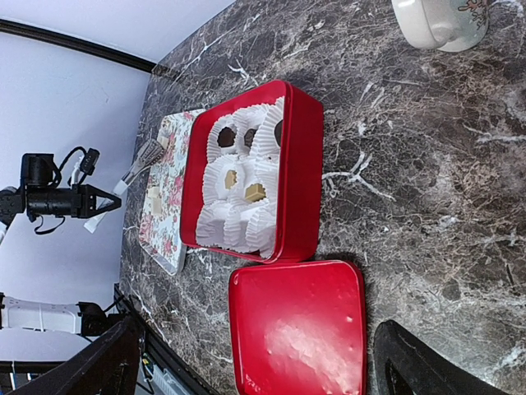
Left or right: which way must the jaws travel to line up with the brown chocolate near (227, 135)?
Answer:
Left
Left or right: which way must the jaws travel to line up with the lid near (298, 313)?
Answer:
Right
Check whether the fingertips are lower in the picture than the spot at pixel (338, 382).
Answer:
No
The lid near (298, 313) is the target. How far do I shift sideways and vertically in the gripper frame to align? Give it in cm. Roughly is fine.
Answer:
Right: 4 centimeters, down: 14 centimeters
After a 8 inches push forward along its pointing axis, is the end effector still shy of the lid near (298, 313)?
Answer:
No
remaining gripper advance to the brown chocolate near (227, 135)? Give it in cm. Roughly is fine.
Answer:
33 centimeters
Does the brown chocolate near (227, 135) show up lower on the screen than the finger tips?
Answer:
No
